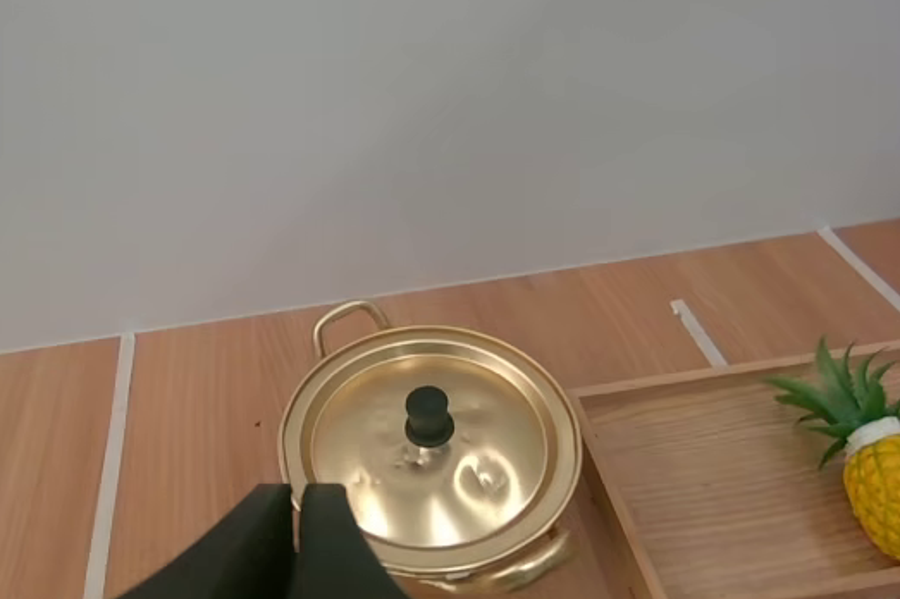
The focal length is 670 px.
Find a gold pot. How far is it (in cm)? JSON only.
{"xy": [432, 469], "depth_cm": 36.1}
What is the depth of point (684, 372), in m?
0.46
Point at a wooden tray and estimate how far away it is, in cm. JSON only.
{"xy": [713, 503], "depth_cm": 40.7}
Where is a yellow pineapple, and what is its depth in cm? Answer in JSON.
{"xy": [880, 472], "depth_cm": 36.1}
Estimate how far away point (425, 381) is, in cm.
40.9
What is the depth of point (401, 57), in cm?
42.7
